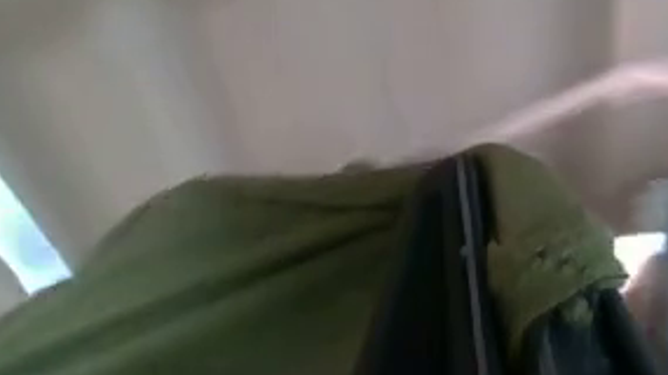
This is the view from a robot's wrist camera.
Operator: Quick one: depth of the surface at <85, 207>? Roughly is fine.
Robot: 82 centimetres
Operator: What is the true 3D distance from the surface at <71, 127> to the surface at <186, 108>? Roughly is fine.
Robot: 11 centimetres
Operator: Let me know whether the surface at <64, 33> is farther from the camera than 100 centimetres. (yes/no)
Robot: no
Operator: What's the camera depth reading for the surface at <71, 127>? Roughly is fine.
Robot: 76 centimetres
Operator: How far does the camera sit from the surface at <254, 33>? Roughly is fine.
Robot: 77 centimetres
Operator: Estimate, in the real 3D scene, the distance from the surface at <66, 33> to the surface at <303, 55>. Roughly is fine.
Robot: 22 centimetres
Operator: Estimate the camera's range to the surface at <66, 33>. Roughly is fine.
Robot: 68 centimetres
